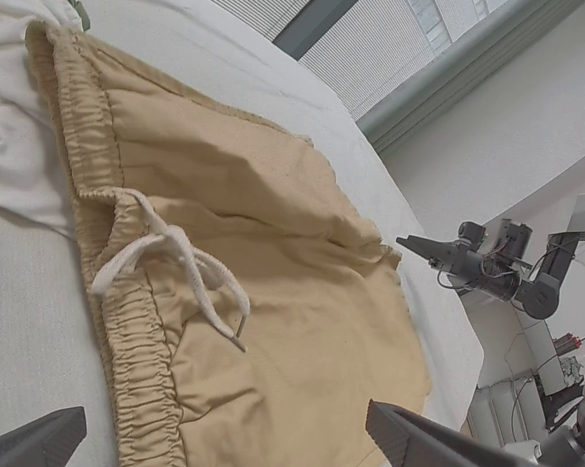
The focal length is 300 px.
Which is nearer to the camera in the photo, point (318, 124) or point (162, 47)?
point (162, 47)

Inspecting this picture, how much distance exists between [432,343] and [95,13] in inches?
29.33

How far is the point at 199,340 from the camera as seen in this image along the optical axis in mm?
153

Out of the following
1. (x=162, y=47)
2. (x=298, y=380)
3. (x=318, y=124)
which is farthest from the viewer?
(x=318, y=124)

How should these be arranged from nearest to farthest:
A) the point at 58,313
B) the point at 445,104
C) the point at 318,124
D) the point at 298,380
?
the point at 58,313
the point at 298,380
the point at 318,124
the point at 445,104

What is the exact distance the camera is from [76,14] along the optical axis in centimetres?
20.0

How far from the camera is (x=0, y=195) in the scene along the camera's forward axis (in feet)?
0.36

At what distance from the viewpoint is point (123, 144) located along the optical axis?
152 mm

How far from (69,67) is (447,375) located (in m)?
0.69

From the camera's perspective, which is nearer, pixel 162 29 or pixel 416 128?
pixel 162 29

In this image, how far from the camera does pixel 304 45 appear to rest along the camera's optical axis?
4.271ft

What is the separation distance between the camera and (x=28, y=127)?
13.2 centimetres

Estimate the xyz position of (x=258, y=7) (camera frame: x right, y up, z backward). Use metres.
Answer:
(-0.098, 1.004, -1.158)

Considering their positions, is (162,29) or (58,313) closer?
(58,313)

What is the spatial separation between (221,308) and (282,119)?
0.44m

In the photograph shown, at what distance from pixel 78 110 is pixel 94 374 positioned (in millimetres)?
145

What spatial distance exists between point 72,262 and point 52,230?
0.076 feet

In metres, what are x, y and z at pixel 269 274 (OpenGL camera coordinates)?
(-0.019, -0.035, -0.256)

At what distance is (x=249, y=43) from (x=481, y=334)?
2576mm

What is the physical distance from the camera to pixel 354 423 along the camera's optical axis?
24.1cm

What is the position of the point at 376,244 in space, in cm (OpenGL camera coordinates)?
(12.0, -1.4, -43.0)

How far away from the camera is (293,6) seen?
1.22m

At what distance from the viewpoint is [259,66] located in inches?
26.18
